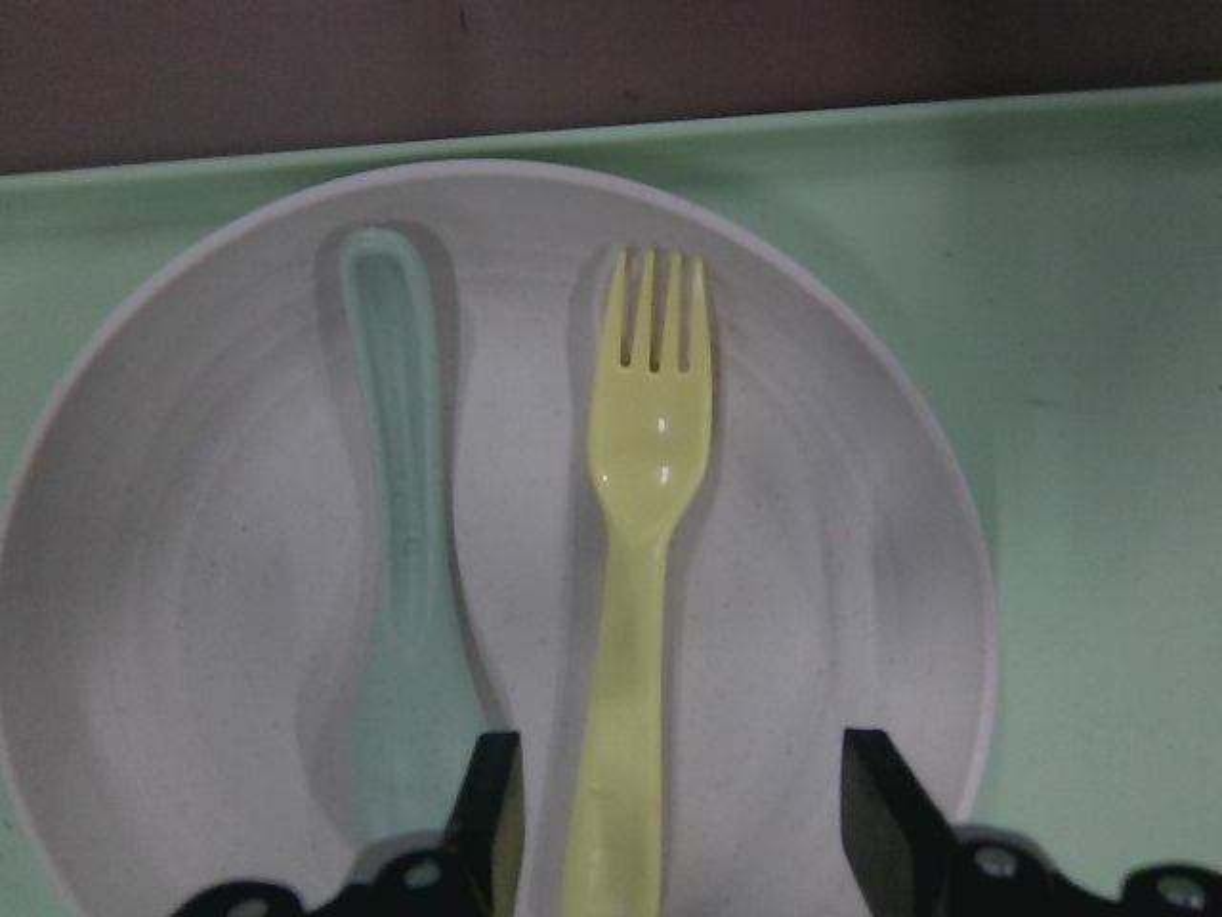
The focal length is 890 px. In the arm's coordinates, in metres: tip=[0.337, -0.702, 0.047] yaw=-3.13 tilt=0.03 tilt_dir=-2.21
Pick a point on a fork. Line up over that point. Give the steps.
Fork: pixel (652, 409)
Spot straight below the gripper: (667, 712)
Gap right in the image ~ -0.001 m
Gap up in the image ~ 0.066 m
Image right, in the arm's axes = (cos(yaw), sin(yaw)) = (cos(-3.13), sin(-3.13)) = (-1.000, -0.012)
Image up, in the arm's axes = (-sin(yaw), cos(yaw)) = (0.012, -1.000)
Move = gap right * image right + gap up * image up = -0.001 * (-1.000, -0.012) + 0.066 * (0.012, -1.000) = (0.002, -0.066) m
Goal = tip + move = (0.337, -0.702) + (0.002, -0.066) = (0.339, -0.768) m
Distance to move = sqrt(0.002**2 + (-0.066)**2) = 0.066 m
Lined up already (within 0.02 m)? 0.066 >= 0.02, so no
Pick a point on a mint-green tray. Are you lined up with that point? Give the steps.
Mint-green tray: pixel (1024, 243)
Spot straight below the gripper: (667, 712)
Gap right in the image ~ 0.080 m
Gap up in the image ~ 0.099 m
Image right, in the arm's axes = (cos(yaw), sin(yaw)) = (cos(-3.13), sin(-3.13)) = (-1.000, -0.012)
Image up, in the arm's axes = (-sin(yaw), cos(yaw)) = (0.012, -1.000)
Move = gap right * image right + gap up * image up = 0.080 * (-1.000, -0.012) + 0.099 * (0.012, -1.000) = (-0.079, -0.100) m
Goal = tip + move = (0.337, -0.702) + (-0.079, -0.100) = (0.258, -0.802) m
Distance to move = sqrt((-0.079)**2 + (-0.100)**2) = 0.127 m
Lined up (within 0.02 m)? 0.127 >= 0.02, so no
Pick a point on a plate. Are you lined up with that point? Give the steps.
Plate: pixel (188, 574)
Spot straight below the gripper: (667, 712)
Gap right in the image ~ -0.104 m
Gap up in the image ~ 0.033 m
Image right, in the arm's axes = (cos(yaw), sin(yaw)) = (cos(-3.13), sin(-3.13)) = (-1.000, -0.012)
Image up, in the arm's axes = (-sin(yaw), cos(yaw)) = (0.012, -1.000)
Move = gap right * image right + gap up * image up = -0.104 * (-1.000, -0.012) + 0.033 * (0.012, -1.000) = (0.104, -0.032) m
Goal = tip + move = (0.337, -0.702) + (0.104, -0.032) = (0.441, -0.734) m
Distance to move = sqrt(0.104**2 + (-0.032)**2) = 0.109 m
Lined up (within 0.02 m)? 0.109 >= 0.02, so no
